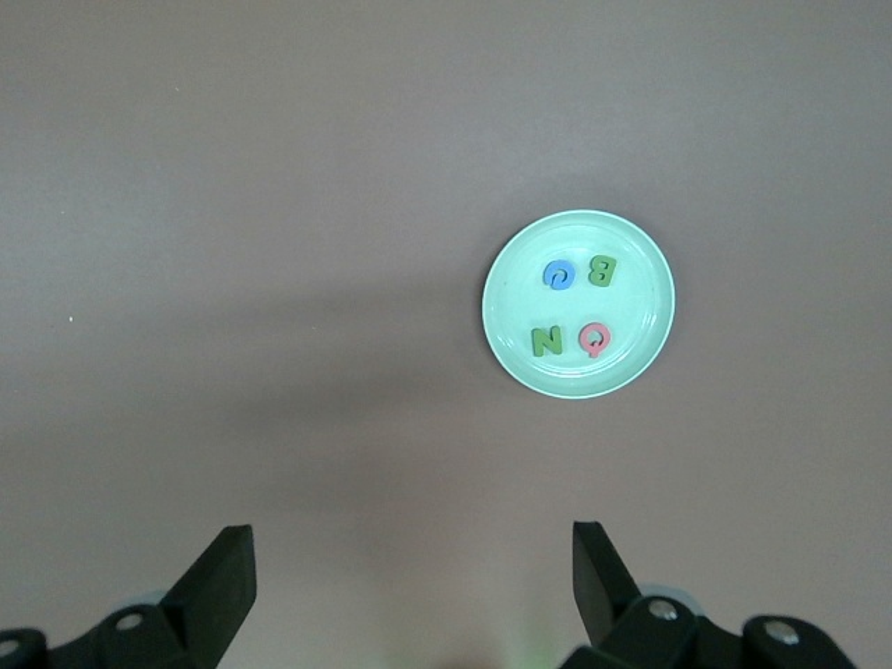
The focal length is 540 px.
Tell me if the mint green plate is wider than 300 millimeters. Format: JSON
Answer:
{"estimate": false}
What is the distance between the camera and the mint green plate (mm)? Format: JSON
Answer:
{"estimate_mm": 574}
